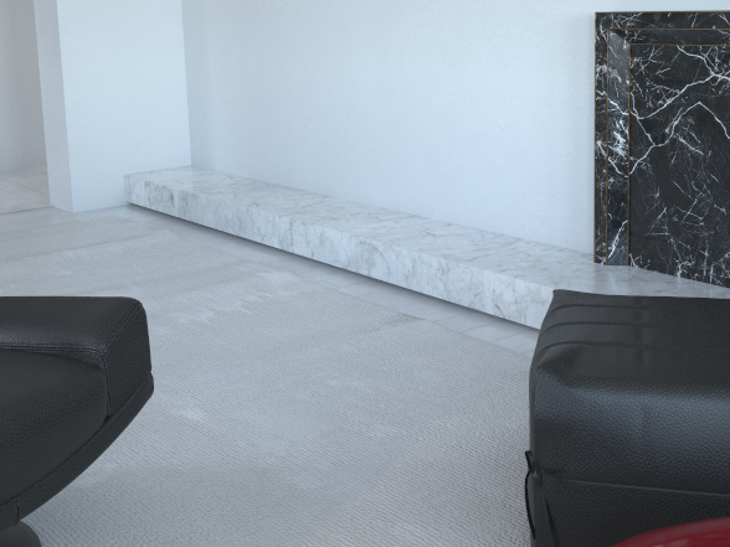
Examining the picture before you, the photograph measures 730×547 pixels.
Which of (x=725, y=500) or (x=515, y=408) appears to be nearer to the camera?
(x=725, y=500)

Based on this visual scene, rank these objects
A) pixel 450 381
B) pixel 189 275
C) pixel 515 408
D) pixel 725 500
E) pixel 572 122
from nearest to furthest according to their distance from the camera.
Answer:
1. pixel 725 500
2. pixel 515 408
3. pixel 450 381
4. pixel 572 122
5. pixel 189 275

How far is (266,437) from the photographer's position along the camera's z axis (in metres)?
2.58

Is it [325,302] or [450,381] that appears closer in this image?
[450,381]

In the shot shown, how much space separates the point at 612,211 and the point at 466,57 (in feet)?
2.75

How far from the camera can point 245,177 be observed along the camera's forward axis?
17.0 feet

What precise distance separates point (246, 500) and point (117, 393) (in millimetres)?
382

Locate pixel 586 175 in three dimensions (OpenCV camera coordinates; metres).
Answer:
(0.70, -0.31, 3.52)

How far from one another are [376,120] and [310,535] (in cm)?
246

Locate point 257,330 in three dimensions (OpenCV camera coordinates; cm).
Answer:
(-33, 17, 337)

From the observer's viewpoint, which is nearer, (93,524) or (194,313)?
(93,524)

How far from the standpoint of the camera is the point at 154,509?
87.6 inches

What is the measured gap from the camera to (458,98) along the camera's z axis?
3922 mm

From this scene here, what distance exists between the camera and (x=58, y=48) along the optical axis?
5.09 metres

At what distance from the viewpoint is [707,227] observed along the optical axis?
10.4 ft

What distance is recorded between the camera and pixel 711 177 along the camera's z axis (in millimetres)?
3114

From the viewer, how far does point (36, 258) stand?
14.2ft

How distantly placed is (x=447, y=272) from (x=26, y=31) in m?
4.08

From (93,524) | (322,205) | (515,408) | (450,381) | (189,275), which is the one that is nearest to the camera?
(93,524)

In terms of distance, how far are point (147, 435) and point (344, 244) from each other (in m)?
1.53

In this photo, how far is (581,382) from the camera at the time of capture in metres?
1.89

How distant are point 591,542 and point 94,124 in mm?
3913

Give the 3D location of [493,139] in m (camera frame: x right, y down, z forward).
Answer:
(0.44, -0.47, 3.82)
